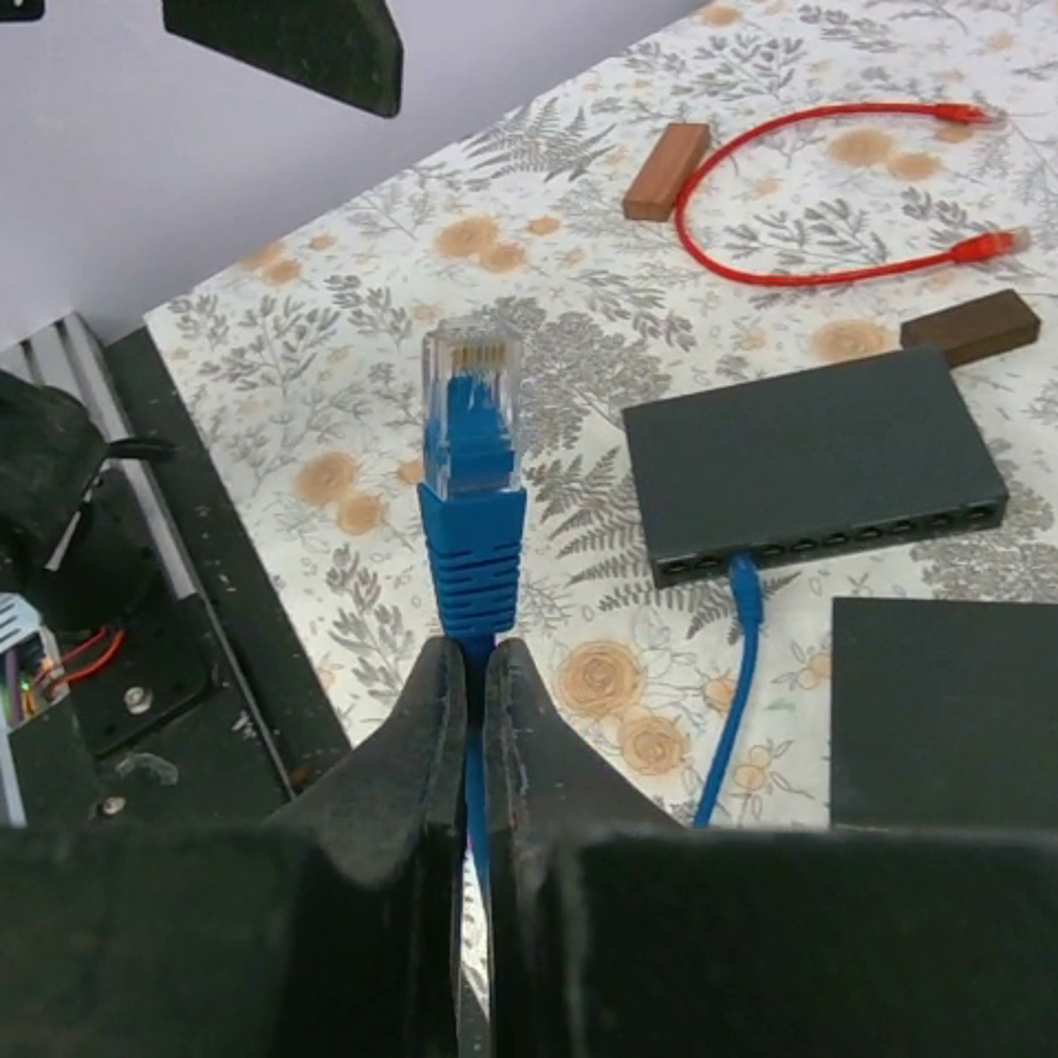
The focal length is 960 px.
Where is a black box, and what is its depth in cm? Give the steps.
Location: (827, 461)
Edges: (638, 495), (977, 433)
Size in the image = sqrt((977 - 638)**2 + (495 - 433)**2) = 345 px
Actual size ~ 15.5 cm
Depth = focal length * actual size / size in the image = 960 * 15.5 / 345 = 43.1 cm
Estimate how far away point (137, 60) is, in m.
0.652
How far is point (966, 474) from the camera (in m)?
0.421
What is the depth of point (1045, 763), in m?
0.342
